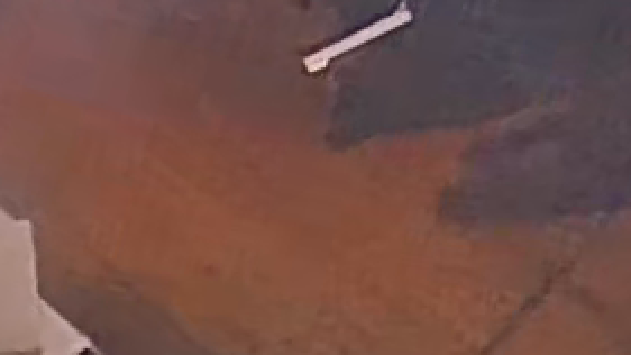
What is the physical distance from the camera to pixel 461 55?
1.918ft

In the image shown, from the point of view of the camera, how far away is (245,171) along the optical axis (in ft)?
1.795

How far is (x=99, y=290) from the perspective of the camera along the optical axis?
0.521m

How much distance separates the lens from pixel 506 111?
56.7 centimetres

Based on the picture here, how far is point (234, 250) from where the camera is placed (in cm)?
52.6

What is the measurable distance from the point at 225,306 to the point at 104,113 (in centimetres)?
10.7

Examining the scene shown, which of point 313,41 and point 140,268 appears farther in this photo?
point 313,41

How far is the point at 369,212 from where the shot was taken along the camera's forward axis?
0.537m

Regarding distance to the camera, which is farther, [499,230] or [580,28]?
[580,28]

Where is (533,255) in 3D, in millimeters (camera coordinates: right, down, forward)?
(83, 30, 530)

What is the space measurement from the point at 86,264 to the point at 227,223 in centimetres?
5.6

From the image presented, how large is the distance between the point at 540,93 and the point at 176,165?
6.01 inches

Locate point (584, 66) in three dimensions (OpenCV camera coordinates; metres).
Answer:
(0.113, -0.047, 0.582)

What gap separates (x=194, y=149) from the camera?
0.556 m

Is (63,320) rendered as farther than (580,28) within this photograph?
No

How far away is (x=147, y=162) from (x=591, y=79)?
187 millimetres

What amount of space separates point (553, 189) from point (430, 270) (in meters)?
0.063

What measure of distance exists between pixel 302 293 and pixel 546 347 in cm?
9.2

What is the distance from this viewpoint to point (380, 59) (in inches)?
22.97

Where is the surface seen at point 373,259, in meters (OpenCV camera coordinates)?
(0.022, 0.031, 0.525)

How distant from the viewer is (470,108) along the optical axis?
567 mm
